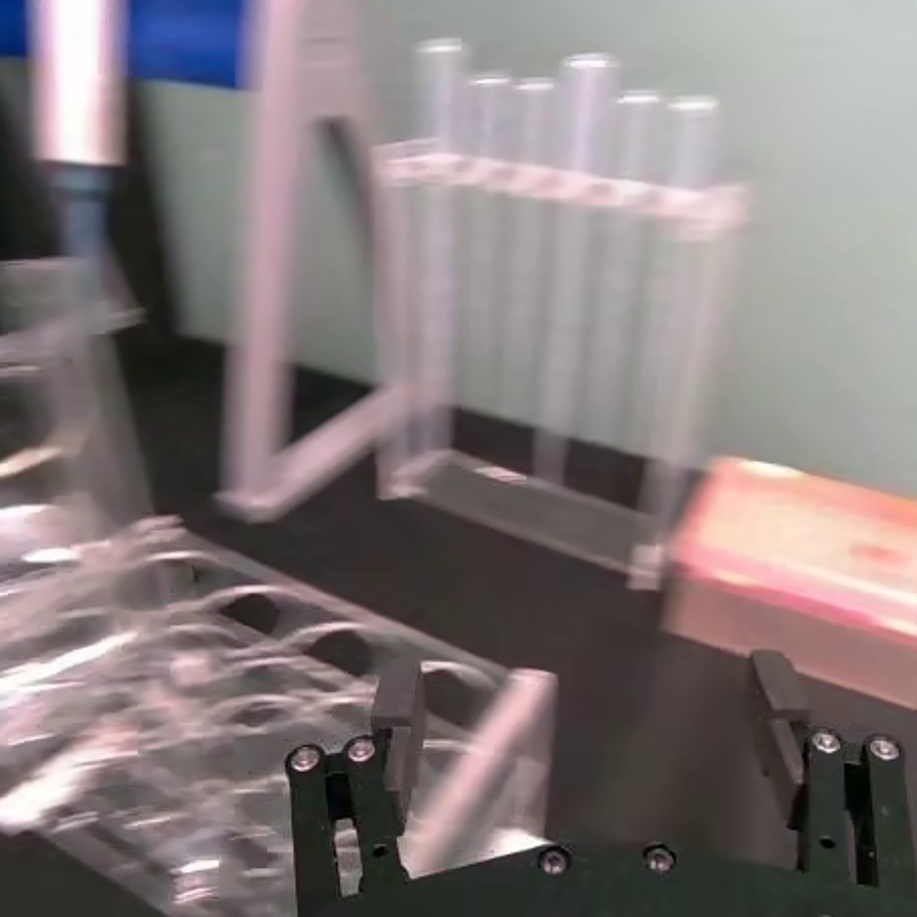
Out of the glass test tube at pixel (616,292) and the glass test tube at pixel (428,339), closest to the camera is the glass test tube at pixel (428,339).
